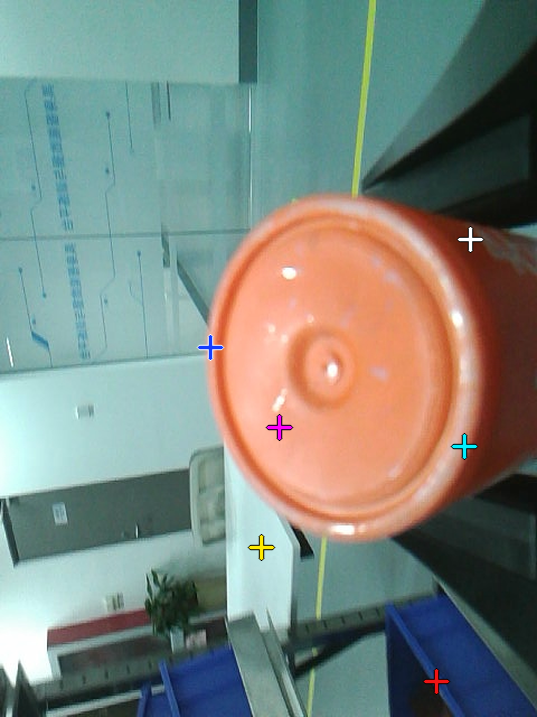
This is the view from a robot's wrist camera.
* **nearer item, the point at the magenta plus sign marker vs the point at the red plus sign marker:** the point at the magenta plus sign marker
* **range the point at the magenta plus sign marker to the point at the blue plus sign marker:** 18 mm
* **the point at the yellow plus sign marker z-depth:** 1643 mm
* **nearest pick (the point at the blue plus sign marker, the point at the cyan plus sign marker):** the point at the cyan plus sign marker
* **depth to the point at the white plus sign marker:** 76 mm
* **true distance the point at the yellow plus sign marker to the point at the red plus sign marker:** 594 mm
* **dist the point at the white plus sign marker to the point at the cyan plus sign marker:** 28 mm
